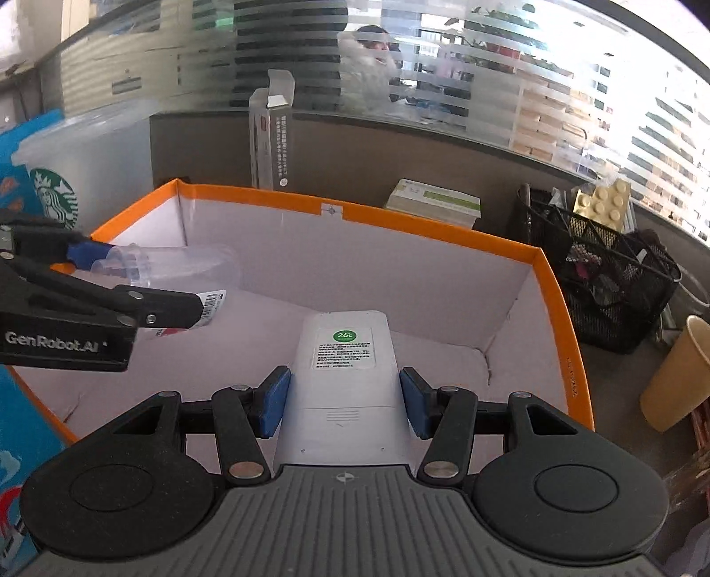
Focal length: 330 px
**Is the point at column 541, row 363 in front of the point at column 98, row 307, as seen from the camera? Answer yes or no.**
No.

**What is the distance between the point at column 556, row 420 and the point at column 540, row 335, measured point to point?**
112 millimetres.

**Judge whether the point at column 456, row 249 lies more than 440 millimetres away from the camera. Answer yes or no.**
No.

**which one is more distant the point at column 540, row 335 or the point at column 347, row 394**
The point at column 540, row 335.

